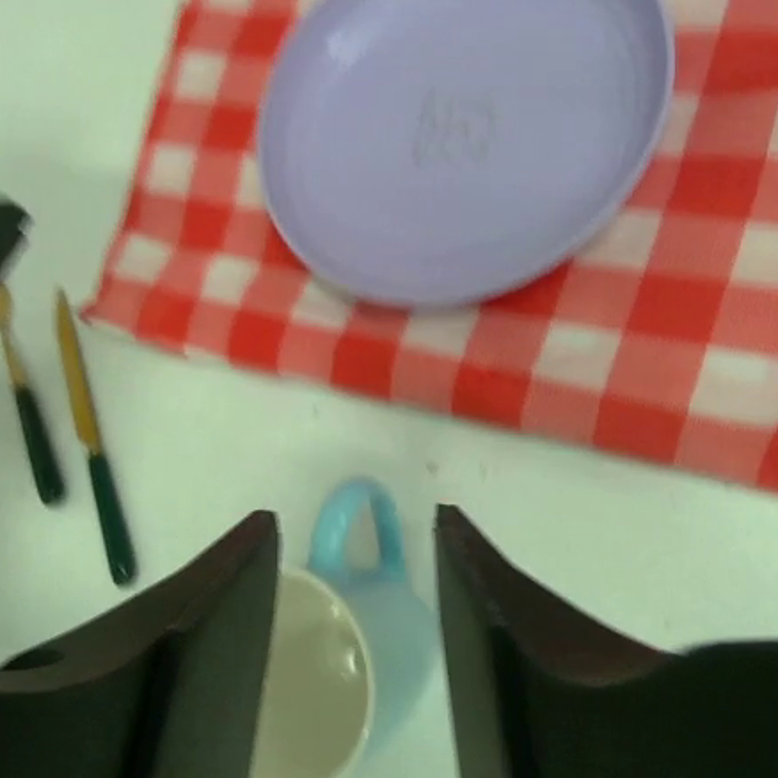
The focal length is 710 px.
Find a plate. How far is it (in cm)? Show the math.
Pixel: (450, 142)
Endpoints: (258, 153), (650, 153)
Apparent size = 650 - 258 = 392 px
Real size ≈ 18.8 cm
Depth = focal length × real size / apparent size = 710 × 18.8 / 392 = 34.1 cm
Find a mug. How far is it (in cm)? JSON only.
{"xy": [327, 684], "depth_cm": 30.8}
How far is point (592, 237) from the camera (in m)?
0.306
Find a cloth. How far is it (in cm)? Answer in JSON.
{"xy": [745, 333], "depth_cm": 26.7}
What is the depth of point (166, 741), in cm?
7.1
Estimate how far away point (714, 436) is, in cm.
27.2
